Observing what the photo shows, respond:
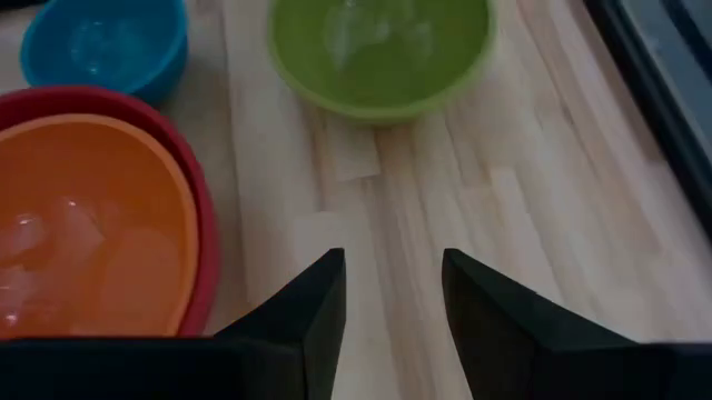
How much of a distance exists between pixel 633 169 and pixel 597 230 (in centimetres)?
7.0

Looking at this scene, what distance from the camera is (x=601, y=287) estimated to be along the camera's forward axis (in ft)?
0.963

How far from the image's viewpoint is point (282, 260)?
0.320 meters

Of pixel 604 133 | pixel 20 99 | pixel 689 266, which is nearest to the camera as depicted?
pixel 20 99

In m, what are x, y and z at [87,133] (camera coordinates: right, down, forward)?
(-0.202, -0.051, 0.266)

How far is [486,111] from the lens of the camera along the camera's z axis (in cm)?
35.1

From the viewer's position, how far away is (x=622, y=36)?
348 mm

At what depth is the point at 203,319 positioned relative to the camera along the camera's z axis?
21.8 cm

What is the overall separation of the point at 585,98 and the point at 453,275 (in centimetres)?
34.2

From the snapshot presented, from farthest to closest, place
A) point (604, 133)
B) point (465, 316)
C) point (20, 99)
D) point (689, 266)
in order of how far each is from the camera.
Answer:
1. point (604, 133)
2. point (689, 266)
3. point (20, 99)
4. point (465, 316)

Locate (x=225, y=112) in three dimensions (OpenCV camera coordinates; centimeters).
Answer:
(-13.7, -9.2, 37.1)

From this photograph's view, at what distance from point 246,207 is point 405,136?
0.545ft

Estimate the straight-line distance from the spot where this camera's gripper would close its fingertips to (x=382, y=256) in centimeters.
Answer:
20.8

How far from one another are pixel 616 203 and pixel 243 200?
33.8 cm

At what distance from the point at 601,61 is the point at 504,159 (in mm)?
151

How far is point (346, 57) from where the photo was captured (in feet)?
1.210

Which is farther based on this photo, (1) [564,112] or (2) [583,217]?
(1) [564,112]

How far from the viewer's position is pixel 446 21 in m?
0.332

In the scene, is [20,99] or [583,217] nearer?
[20,99]

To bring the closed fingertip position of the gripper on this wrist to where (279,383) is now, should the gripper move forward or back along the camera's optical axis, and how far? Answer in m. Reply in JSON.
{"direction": "back", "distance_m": 0.062}

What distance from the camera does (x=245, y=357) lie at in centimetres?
3.6

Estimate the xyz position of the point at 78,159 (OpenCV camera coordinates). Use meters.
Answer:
(-0.218, -0.033, 0.277)

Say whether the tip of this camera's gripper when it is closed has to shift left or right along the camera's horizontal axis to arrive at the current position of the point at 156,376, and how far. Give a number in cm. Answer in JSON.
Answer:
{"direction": "left", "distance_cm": 3.1}

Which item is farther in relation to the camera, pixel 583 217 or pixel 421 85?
pixel 421 85

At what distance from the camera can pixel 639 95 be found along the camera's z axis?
338 millimetres

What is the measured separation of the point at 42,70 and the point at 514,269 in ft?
1.516

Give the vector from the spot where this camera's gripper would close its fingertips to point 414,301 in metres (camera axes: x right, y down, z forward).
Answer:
(0.037, 0.065, 0.192)
